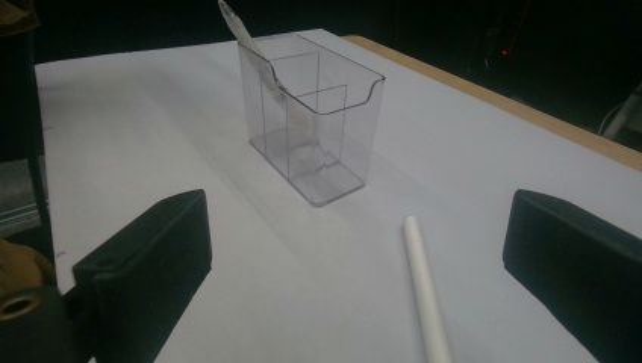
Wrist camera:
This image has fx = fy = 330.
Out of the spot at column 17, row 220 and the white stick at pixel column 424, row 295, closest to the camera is the white stick at pixel column 424, row 295.
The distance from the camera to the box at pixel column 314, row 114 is 0.221 meters.
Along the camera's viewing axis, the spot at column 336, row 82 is 0.282 meters out.
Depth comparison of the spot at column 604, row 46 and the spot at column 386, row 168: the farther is the spot at column 604, row 46.
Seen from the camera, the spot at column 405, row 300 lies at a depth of 0.212 meters.
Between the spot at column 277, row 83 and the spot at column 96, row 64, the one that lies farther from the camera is the spot at column 96, row 64.
